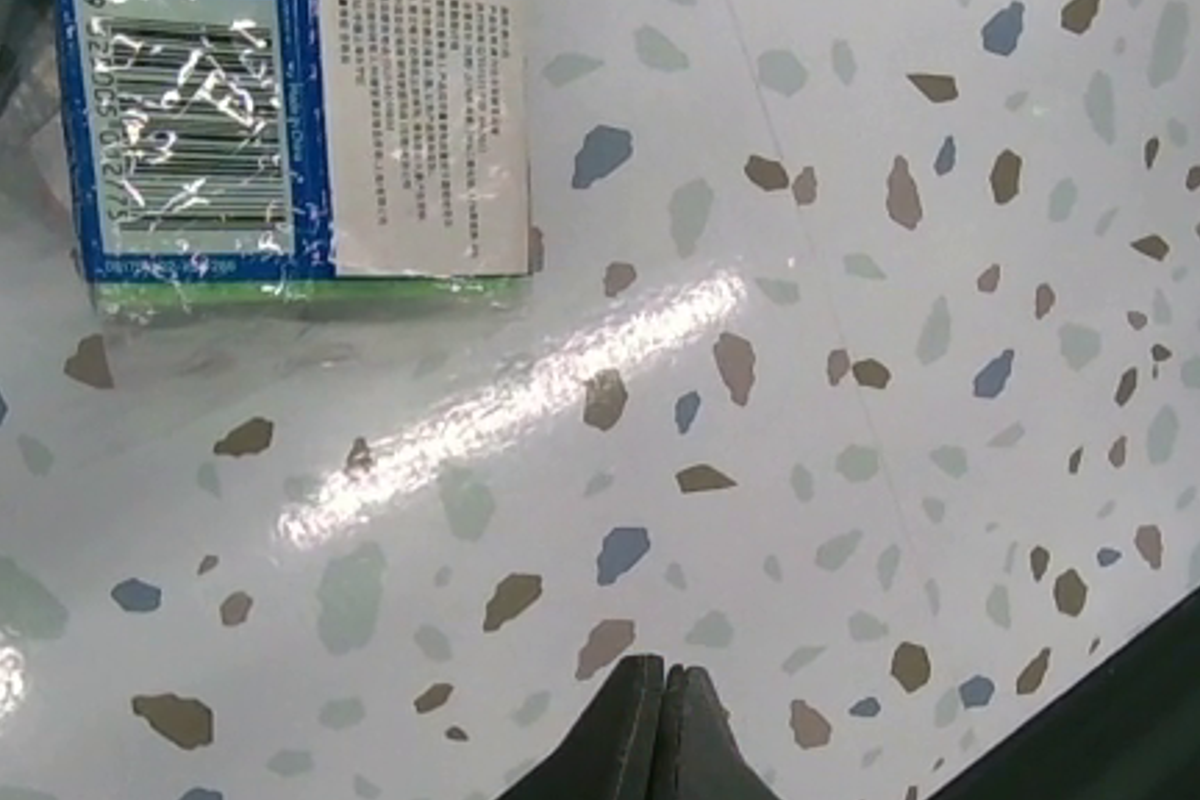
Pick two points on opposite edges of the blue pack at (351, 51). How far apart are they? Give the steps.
True size ≈ 7.2 cm
Endpoints: (61, 62), (521, 46)
Apparent size = √((521 − 61)² + (62 − 46)²) = 460 px
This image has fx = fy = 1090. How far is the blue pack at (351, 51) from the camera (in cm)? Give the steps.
Distance from the camera = focal length × true size / apparent size = 1090 × 7.2 / 460 = 17.1 cm
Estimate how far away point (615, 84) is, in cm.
26.6
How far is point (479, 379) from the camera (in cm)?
26.5
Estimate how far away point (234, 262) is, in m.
0.17
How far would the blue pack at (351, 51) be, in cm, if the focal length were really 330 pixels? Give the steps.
Distance from the camera = focal length × true size / apparent size = 330 × 7.2 / 460 = 5.2 cm
